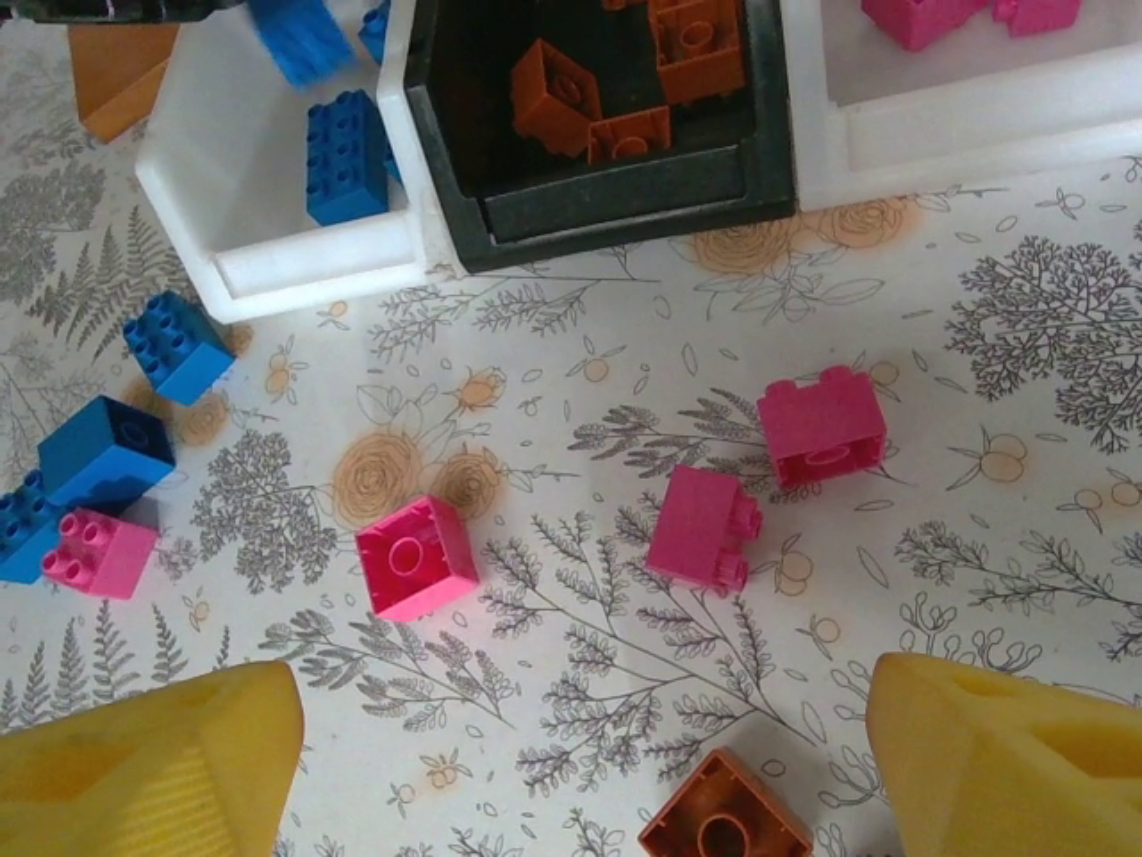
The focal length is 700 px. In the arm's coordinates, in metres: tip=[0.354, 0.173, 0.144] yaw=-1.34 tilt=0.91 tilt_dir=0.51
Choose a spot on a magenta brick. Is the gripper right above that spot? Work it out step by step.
Magenta brick: pixel (99, 552)
Where the gripper would land: (728, 716)
Offset right in the picture ≈ -0.248 m
Offset up in the picture ≈ 0.069 m
Picture right, in the arm's axes = (cos(yaw), sin(yaw)) = (cos(-1.34), sin(-1.34)) = (0.229, -0.973)
Picture up, in the arm's axes = (-sin(yaw), cos(yaw)) = (0.973, 0.229)
Move = offset right × picture right + offset up × picture up = -0.248 × (0.229, -0.973) + 0.069 × (0.973, 0.229) = (0.010, 0.257) m
Target = tip + move = (0.354, 0.173) + (0.010, 0.257) = (0.364, 0.430) m
Length of the move = √(0.010² + 0.257²) = 0.257 m
Lined up (within 0.02 m)? 0.257 ≥ 0.02, so no
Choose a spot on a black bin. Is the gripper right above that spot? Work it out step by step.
Black bin: pixel (591, 197)
Where the gripper would land: (728, 716)
Offset right in the picture ≈ -0.023 m
Offset up in the picture ≈ 0.165 m
Picture right, in the arm's axes = (cos(yaw), sin(yaw)) = (cos(-1.34), sin(-1.34)) = (0.229, -0.973)
Picture up, in the arm's axes = (-sin(yaw), cos(yaw)) = (0.973, 0.229)
Move = offset right × picture right + offset up × picture up = -0.023 × (0.229, -0.973) + 0.165 × (0.973, 0.229) = (0.155, 0.060) m
Target = tip + move = (0.354, 0.173) + (0.155, 0.060) = (0.509, 0.233) m
Length of the move = √(0.155² + 0.060²) = 0.166 m
Lined up (within 0.02 m)? 0.166 ≥ 0.02, so no
